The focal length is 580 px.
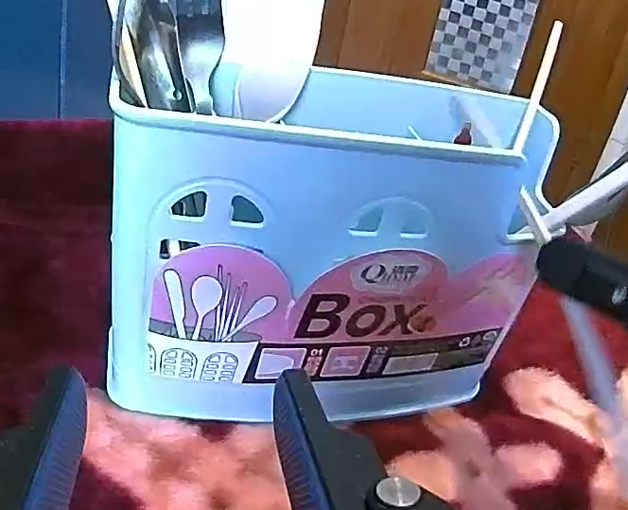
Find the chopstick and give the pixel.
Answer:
(606, 400)

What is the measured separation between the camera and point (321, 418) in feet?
0.331

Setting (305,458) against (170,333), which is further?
(170,333)

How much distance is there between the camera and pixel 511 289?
248mm

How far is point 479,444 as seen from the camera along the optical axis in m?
0.265

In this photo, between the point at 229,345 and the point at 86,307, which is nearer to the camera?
the point at 229,345

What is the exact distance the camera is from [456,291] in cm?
23.5

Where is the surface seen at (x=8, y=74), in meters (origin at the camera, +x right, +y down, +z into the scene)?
(-0.432, -0.265, 0.728)

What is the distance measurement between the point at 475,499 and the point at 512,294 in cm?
9.1

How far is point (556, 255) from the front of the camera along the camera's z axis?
0.201 metres

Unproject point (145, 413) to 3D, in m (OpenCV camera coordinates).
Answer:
(-0.071, 0.069, 0.237)

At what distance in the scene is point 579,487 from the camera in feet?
0.828

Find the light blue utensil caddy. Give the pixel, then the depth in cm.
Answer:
(311, 268), 20.4 cm

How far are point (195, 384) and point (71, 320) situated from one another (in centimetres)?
8.5

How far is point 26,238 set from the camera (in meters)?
0.310

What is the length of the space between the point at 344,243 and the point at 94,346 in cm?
13.7

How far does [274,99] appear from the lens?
22.4cm

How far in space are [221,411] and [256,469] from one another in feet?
0.102

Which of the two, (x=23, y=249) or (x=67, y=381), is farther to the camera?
(x=23, y=249)
